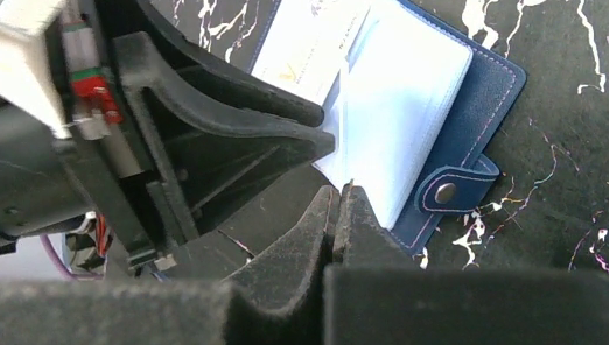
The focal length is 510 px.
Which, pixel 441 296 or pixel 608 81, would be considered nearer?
pixel 441 296

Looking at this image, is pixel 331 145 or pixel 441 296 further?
pixel 331 145

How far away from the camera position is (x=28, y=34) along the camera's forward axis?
0.420 ft

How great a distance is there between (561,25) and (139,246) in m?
0.190

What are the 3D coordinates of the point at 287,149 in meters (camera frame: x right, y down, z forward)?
(-0.007, -0.011, 0.231)

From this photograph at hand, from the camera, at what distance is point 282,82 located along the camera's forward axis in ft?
0.964

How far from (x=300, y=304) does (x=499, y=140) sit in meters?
0.174

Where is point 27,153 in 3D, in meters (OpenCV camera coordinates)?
(-0.089, -0.007, 0.175)

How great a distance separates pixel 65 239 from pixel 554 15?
1.598 ft

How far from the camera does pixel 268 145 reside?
0.222 m

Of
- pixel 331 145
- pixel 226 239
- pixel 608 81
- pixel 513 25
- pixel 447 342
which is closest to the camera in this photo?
pixel 447 342

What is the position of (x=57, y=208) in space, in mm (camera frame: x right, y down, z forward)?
(-85, 12, 189)

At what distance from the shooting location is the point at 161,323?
0.111 ft

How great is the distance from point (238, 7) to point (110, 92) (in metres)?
0.198

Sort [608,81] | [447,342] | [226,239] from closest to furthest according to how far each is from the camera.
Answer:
[447,342] < [608,81] < [226,239]

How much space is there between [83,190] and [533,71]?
176 mm

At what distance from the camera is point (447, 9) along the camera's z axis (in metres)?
0.227

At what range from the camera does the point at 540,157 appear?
0.658 feet

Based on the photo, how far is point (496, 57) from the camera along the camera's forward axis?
0.211 metres

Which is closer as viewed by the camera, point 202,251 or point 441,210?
point 441,210

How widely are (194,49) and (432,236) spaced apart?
13.7cm

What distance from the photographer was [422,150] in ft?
0.770

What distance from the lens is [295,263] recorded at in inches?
3.50
